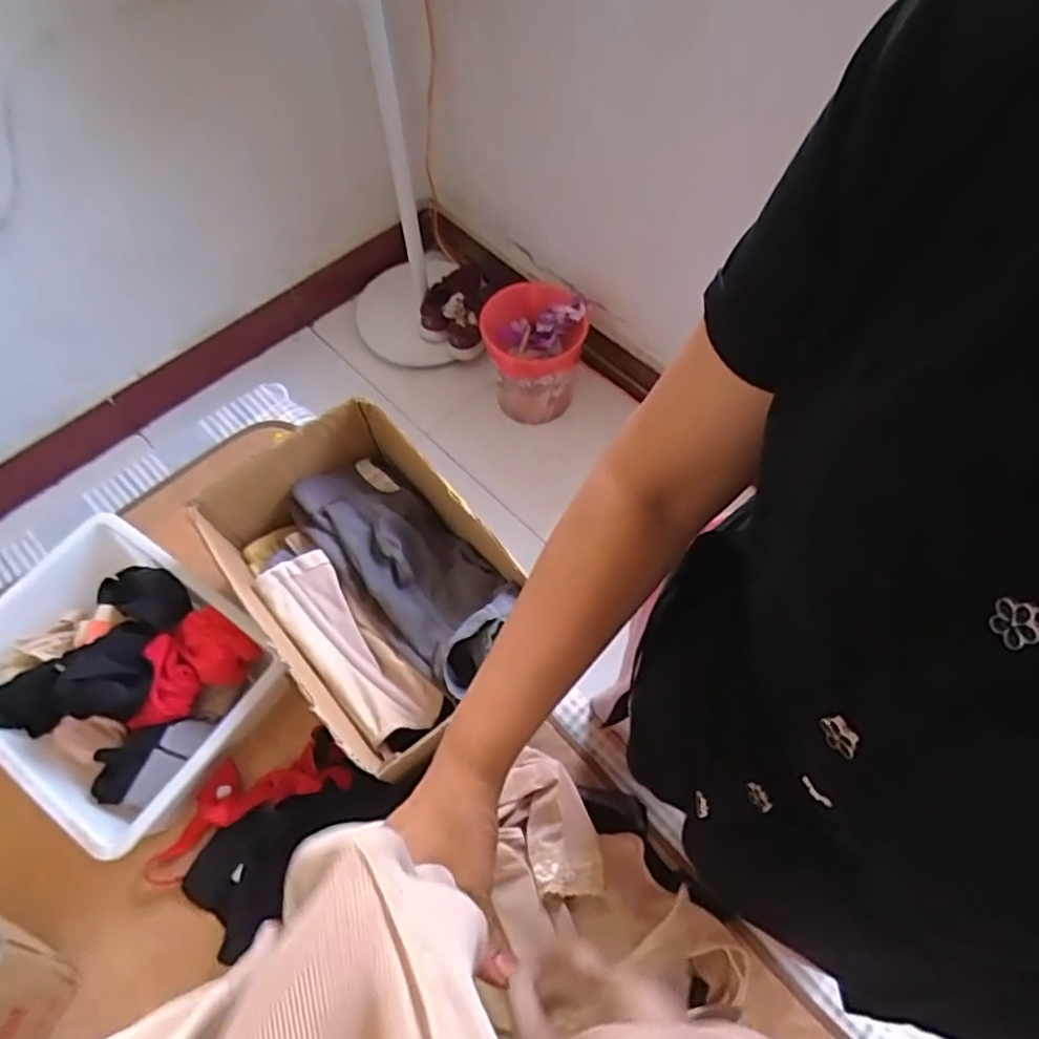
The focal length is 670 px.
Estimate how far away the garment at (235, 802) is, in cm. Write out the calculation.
Opposite edges: (144, 870), (344, 757)
Physical size ≈ 27.1 cm
Size in pixels = √((344 − 144)² + (870 − 757)²) = 230 px
Distance = focal length × physical size / size in pixels = 670 × 27.1 / 230 = 78.9 cm
